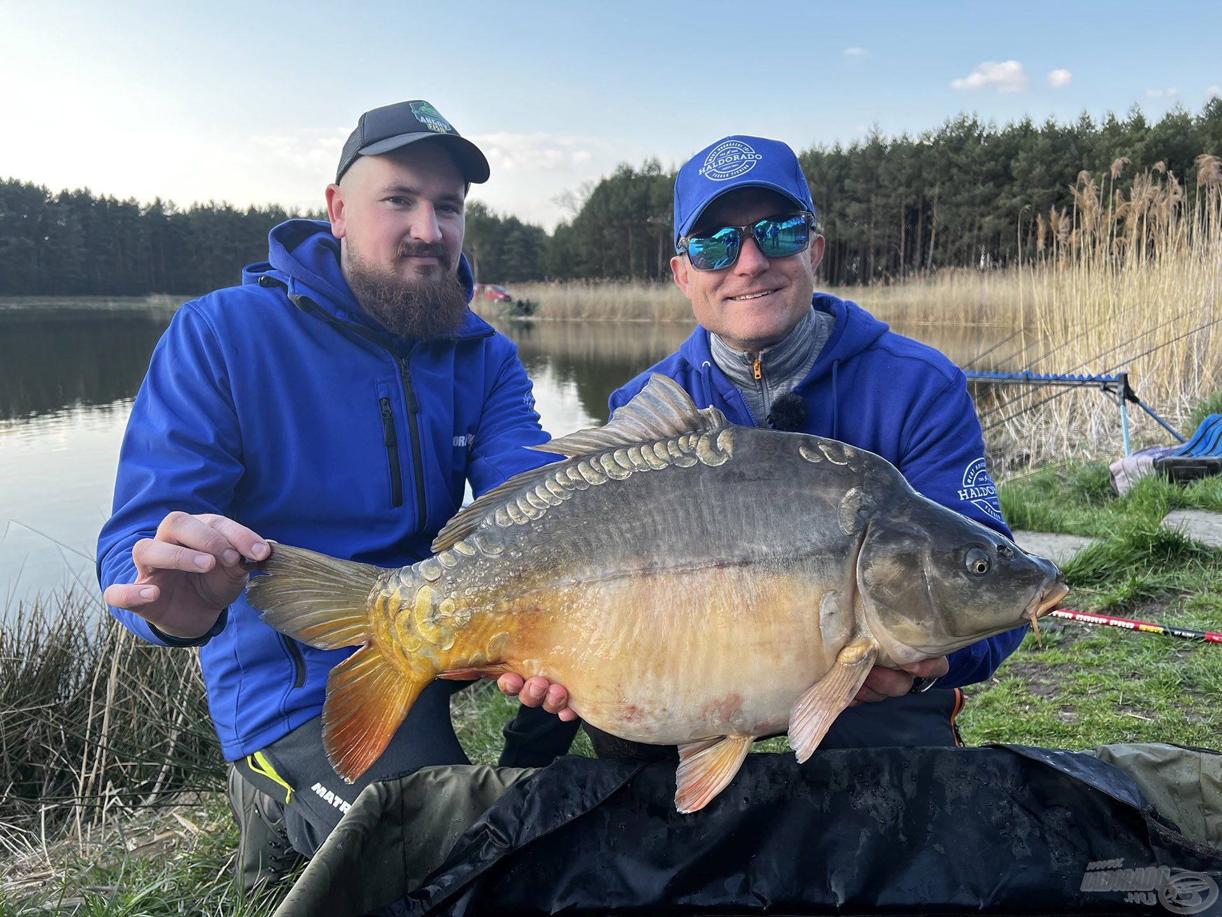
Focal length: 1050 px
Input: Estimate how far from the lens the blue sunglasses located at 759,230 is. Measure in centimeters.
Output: The depth is 113.3 centimeters.
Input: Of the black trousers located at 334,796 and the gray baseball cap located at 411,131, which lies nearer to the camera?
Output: The black trousers is closer.
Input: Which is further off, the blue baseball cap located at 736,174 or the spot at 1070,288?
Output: The more distant is the spot at 1070,288.
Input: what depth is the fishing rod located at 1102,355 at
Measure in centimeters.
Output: It's 337.7 centimeters away.
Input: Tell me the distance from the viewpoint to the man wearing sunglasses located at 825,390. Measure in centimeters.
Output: The depth is 117.0 centimeters.
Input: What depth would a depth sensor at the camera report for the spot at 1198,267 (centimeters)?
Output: Estimated at 338.2 centimeters.
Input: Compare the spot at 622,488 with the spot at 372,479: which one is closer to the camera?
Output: The closer one is the spot at 622,488.
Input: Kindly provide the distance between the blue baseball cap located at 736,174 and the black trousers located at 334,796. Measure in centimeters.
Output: Roughly 76.6 centimeters.
